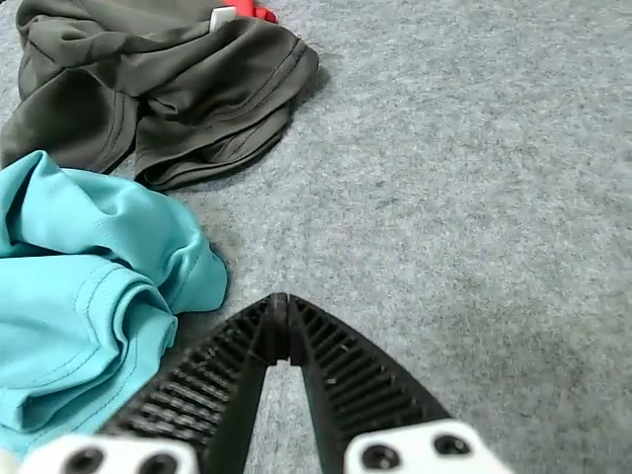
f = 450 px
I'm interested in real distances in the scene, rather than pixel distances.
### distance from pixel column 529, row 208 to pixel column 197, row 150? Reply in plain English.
roughly 0.193 meters

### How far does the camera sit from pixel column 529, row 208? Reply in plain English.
Around 0.208 meters.

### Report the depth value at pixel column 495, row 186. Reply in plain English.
It's roughly 0.219 meters from the lens.

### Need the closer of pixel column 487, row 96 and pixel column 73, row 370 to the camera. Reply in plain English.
Pretty sure it's pixel column 73, row 370.

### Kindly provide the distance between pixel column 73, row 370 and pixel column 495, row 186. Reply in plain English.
About 0.207 meters, straight-line.

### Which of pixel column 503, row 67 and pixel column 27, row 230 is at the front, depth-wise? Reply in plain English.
Pixel column 27, row 230 is closer.

